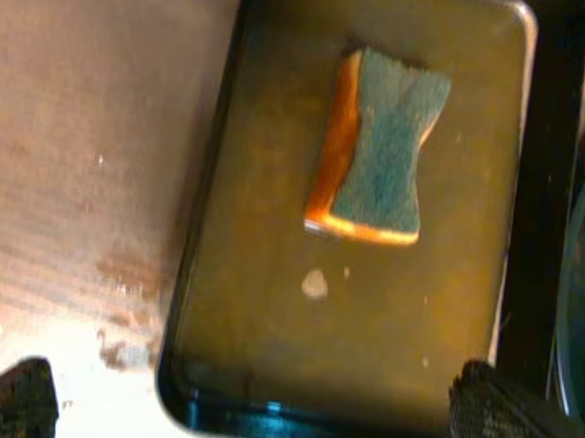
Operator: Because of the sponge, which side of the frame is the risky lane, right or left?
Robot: Right
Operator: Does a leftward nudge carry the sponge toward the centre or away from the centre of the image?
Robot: Toward the centre
